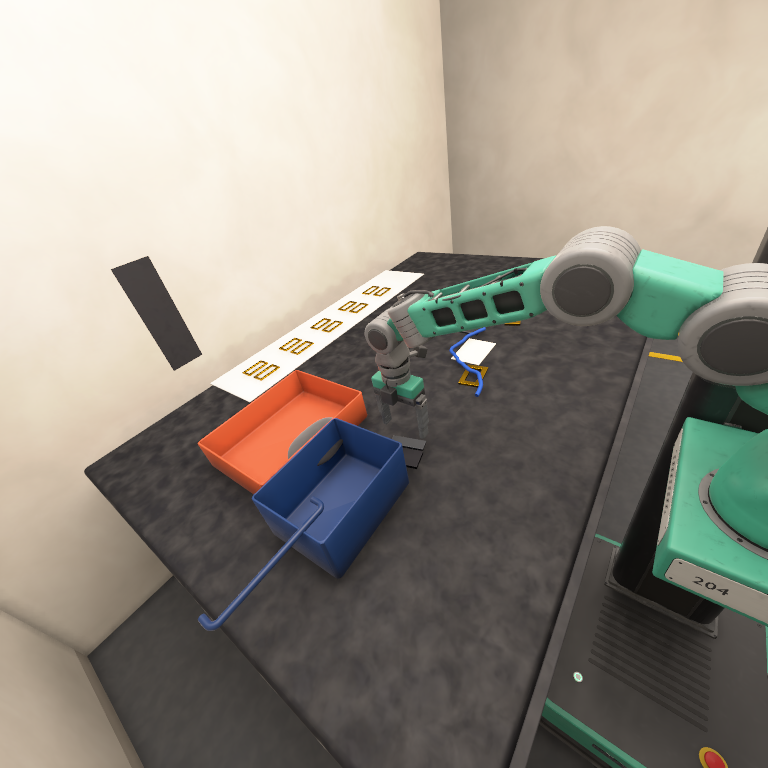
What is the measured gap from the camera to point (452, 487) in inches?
31.96

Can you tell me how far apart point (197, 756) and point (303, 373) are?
119.7cm

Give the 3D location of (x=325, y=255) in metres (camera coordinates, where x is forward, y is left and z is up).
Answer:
(1.812, 0.293, 0.644)

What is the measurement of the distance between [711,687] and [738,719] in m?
0.059

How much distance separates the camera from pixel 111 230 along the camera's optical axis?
1.110 meters

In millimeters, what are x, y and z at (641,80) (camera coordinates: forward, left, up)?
(2174, -1548, 1824)

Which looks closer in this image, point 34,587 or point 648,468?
point 34,587

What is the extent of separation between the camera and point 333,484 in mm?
868

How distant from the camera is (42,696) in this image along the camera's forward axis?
957mm

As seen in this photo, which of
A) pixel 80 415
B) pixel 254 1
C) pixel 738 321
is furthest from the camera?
pixel 254 1

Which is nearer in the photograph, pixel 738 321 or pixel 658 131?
pixel 738 321

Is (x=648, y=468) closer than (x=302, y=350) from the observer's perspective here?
No

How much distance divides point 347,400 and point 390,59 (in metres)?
1.866

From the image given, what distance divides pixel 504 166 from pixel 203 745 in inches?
143.81

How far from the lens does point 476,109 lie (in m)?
2.756

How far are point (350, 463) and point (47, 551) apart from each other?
1108 millimetres

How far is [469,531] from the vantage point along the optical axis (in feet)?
2.371

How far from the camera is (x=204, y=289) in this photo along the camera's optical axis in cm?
137.8

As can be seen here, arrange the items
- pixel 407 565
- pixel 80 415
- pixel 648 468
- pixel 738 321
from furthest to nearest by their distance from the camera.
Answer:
1. pixel 648 468
2. pixel 80 415
3. pixel 407 565
4. pixel 738 321

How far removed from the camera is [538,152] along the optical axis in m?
2.678

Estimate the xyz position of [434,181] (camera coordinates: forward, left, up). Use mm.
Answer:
(2402, -335, 1345)

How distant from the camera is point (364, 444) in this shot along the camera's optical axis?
0.856m

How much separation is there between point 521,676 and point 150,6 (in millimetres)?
1842
